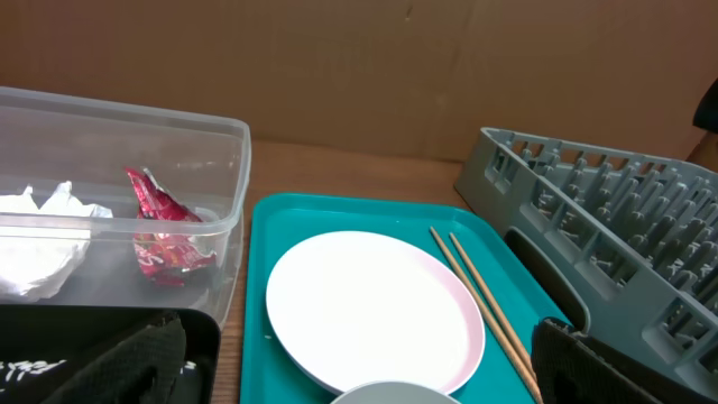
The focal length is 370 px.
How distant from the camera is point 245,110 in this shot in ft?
1.853

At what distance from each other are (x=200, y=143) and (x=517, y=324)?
0.358 m

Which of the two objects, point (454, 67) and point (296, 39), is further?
point (454, 67)

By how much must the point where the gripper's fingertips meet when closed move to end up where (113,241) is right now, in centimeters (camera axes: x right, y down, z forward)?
(-14.4, -1.1, 11.7)

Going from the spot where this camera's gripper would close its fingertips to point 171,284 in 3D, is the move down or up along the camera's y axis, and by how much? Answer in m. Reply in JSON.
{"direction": "down", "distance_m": 0.020}

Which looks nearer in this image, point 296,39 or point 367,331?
point 367,331

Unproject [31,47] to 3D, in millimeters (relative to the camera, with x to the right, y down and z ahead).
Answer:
(-426, -202, 469)

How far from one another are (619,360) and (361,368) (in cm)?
22.8

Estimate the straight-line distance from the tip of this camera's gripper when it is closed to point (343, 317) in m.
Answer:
0.223

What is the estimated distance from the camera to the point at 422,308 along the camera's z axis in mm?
337

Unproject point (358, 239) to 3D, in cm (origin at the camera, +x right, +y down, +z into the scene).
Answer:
(-0.2, 3.8, 37.9)

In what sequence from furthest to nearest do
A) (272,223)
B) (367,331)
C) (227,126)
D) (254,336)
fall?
(272,223) > (227,126) > (367,331) > (254,336)

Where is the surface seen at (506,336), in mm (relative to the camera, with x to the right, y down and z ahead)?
(136, 124, 337)

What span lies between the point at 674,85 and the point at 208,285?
90.3 cm

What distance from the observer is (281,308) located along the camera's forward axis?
0.290 metres

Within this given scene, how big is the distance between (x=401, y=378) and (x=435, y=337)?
0.180ft

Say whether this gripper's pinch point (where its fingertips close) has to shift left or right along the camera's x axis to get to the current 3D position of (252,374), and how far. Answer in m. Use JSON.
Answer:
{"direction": "left", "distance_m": 0.072}

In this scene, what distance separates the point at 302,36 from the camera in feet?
1.723

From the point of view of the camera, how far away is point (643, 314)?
30.4 centimetres

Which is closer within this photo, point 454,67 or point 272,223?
point 272,223

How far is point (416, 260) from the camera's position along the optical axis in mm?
377

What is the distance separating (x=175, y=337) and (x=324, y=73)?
20.62 inches

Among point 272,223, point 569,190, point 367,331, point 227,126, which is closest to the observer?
point 367,331

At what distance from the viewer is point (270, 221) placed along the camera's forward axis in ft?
1.329

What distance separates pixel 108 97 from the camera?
0.518 meters

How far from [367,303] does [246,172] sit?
155mm

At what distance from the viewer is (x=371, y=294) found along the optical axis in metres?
0.337
